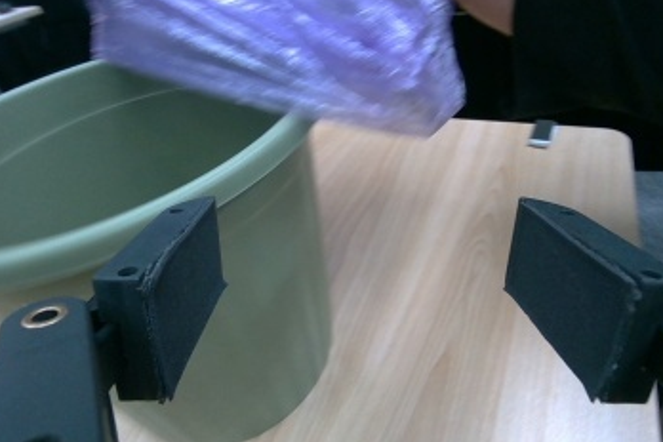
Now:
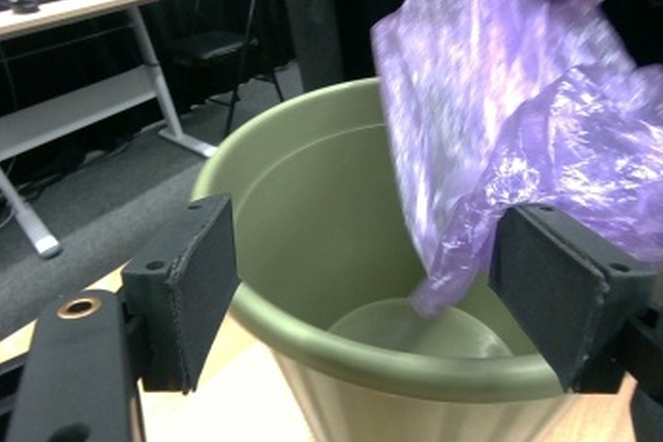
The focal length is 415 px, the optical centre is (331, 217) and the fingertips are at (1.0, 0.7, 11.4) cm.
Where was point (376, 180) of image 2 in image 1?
[151, 153]
